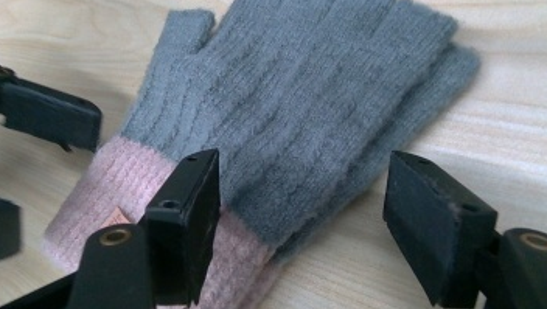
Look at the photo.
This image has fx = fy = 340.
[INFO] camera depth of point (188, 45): 15.4 cm.
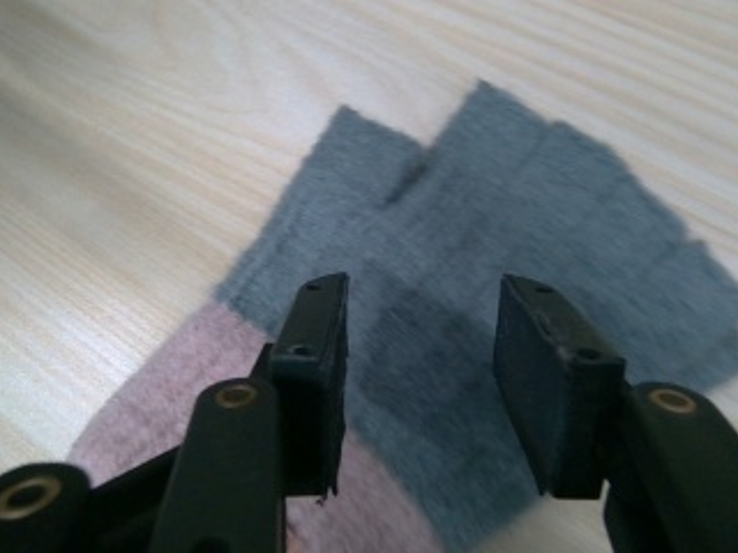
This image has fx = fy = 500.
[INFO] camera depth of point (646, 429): 6.0 cm.
